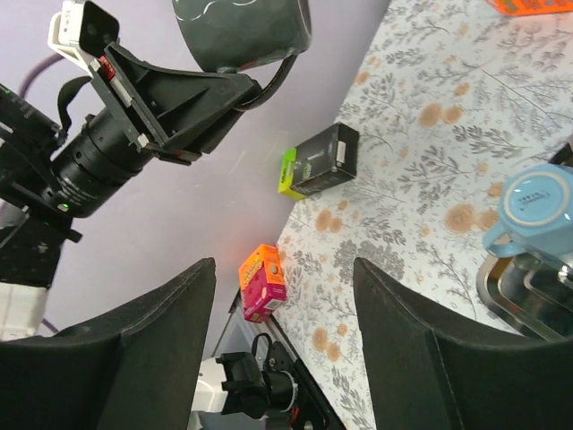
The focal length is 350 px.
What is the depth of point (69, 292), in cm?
70.2
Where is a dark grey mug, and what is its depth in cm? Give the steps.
Pixel: (229, 35)
Edge pixels: (183, 36), (311, 36)
Apparent span = 311 − 183 = 128 px
True span ≈ 9.5 cm
Distance from the camera = focal length × true span ÷ apparent span = 350 × 9.5 ÷ 128 = 26.0 cm
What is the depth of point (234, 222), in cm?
79.8
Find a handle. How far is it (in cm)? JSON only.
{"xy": [498, 250], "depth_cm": 36.6}
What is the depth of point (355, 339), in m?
0.54
